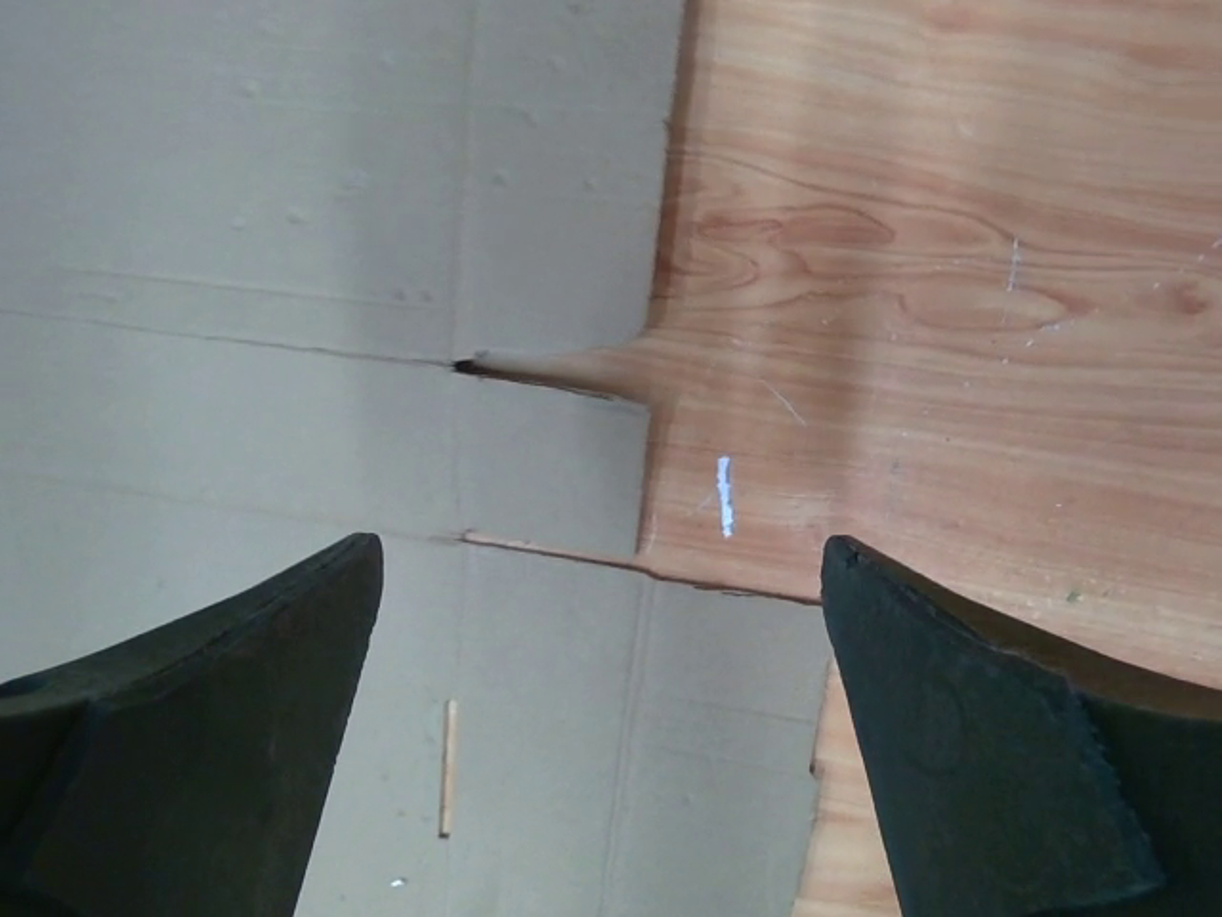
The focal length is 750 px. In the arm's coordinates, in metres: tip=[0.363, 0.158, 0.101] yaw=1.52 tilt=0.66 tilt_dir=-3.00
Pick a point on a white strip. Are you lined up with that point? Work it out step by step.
White strip: pixel (722, 463)
Where the gripper would land, going straight down: (625, 458)
Error right in the picture ≈ 0.030 m
Error up in the picture ≈ 0.000 m
Picture right, in the arm's axes = (cos(yaw), sin(yaw)) = (cos(1.52), sin(1.52)) = (0.051, 0.999)
Picture up, in the arm's axes = (-sin(yaw), cos(yaw)) = (-0.999, 0.051)
Move = error right × picture right + error up × picture up = 0.030 × (0.051, 0.999) + 0.000 × (-0.999, 0.051) = (0.002, 0.030) m
Goal = tip + move = (0.363, 0.158) + (0.002, 0.030) = (0.365, 0.188) m
Length of the move = √(0.002² + 0.030²) = 0.030 m
Lined up (within 0.02 m)? 0.030 ≥ 0.02, so no
